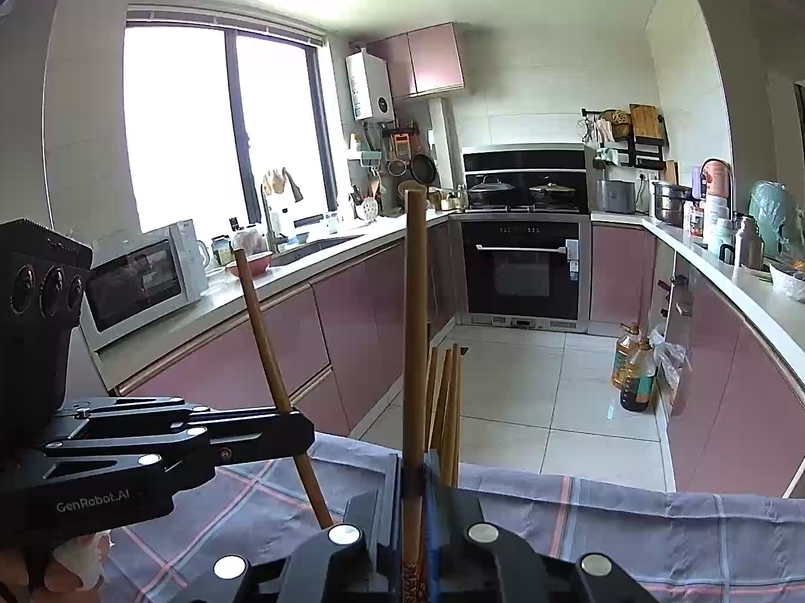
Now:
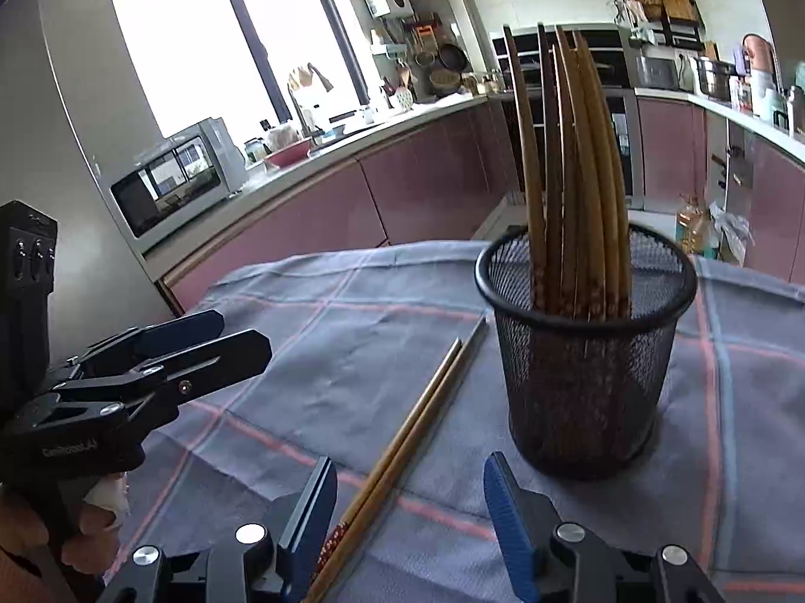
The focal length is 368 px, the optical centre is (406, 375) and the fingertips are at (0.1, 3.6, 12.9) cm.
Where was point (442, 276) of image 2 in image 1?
[348, 480]
